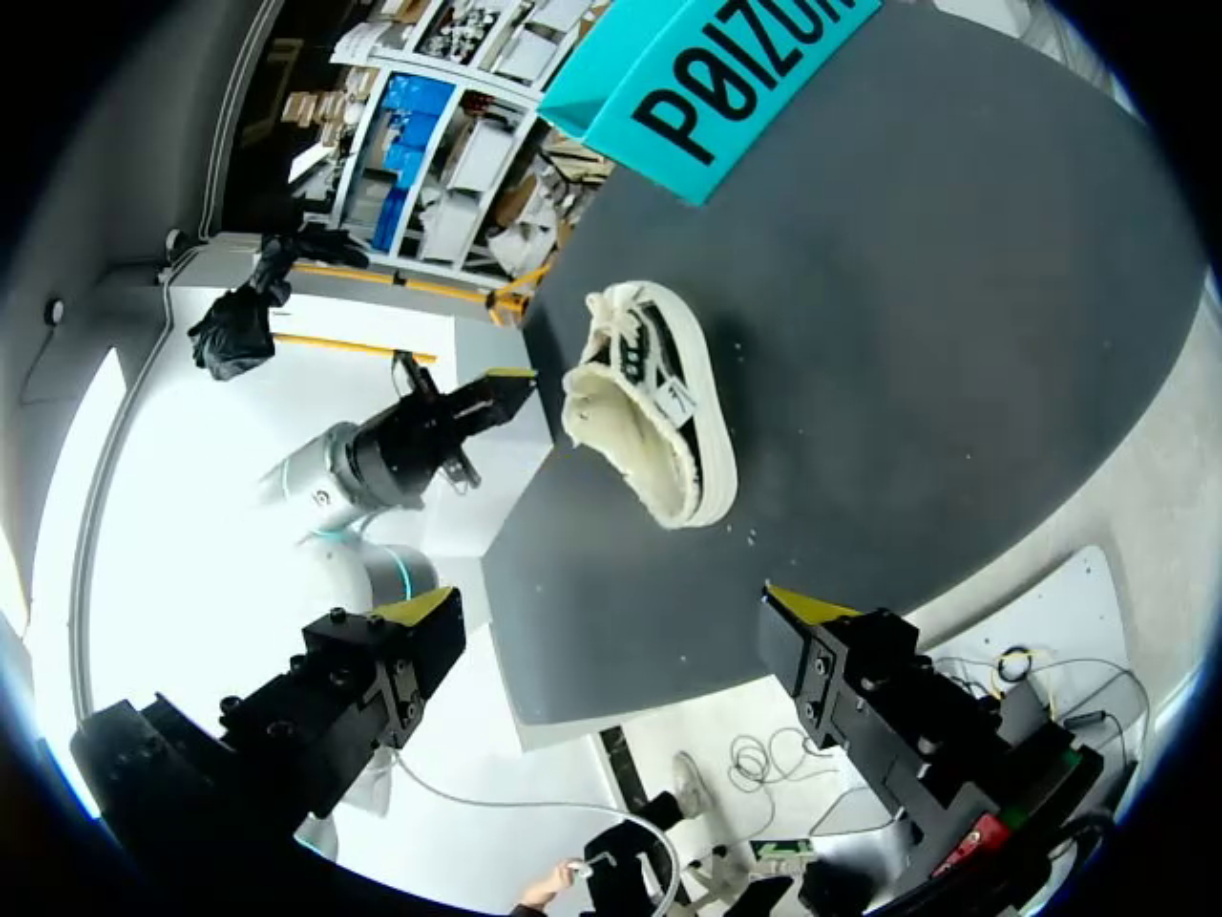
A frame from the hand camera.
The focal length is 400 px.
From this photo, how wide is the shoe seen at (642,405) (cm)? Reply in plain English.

About 13.5 centimetres.

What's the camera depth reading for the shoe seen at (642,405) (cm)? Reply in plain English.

30.2 centimetres or so.

